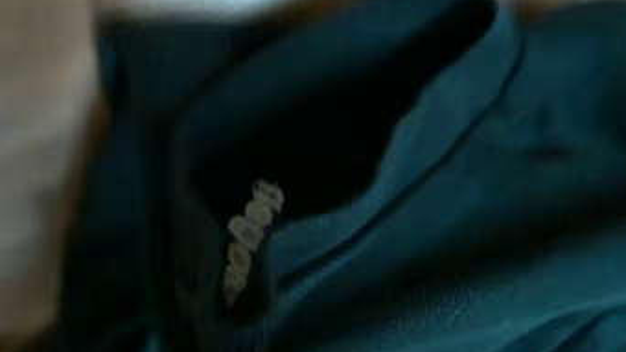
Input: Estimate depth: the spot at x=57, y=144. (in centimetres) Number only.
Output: 18
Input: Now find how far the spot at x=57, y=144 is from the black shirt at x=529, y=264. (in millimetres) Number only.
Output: 161
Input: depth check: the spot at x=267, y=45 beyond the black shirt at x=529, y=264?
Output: no
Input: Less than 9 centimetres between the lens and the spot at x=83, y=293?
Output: no
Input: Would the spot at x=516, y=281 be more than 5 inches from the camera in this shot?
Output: yes
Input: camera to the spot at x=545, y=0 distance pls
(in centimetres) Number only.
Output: 20
